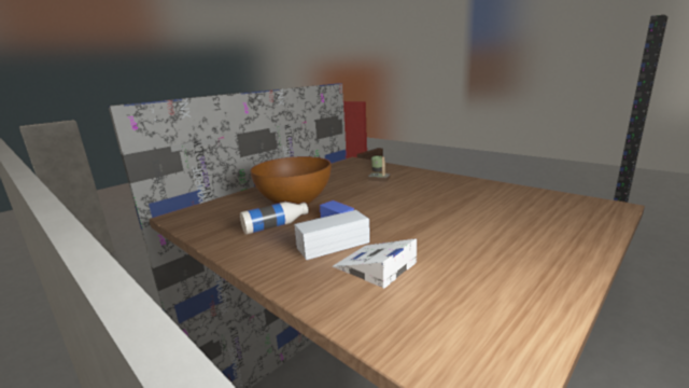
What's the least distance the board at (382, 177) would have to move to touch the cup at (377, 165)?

6.8 cm

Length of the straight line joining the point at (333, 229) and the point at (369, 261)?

13.3 cm

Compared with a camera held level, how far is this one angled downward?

19 deg

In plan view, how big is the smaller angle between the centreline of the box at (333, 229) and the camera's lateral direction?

26 deg

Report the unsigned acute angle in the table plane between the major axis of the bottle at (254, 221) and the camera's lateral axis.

29 deg

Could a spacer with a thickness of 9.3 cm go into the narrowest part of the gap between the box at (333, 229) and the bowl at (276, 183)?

Yes

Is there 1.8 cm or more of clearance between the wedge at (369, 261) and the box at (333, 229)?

No

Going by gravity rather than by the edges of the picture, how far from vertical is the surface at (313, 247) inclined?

0 deg

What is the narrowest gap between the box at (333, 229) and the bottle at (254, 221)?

12.3 cm

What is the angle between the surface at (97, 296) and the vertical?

90 deg

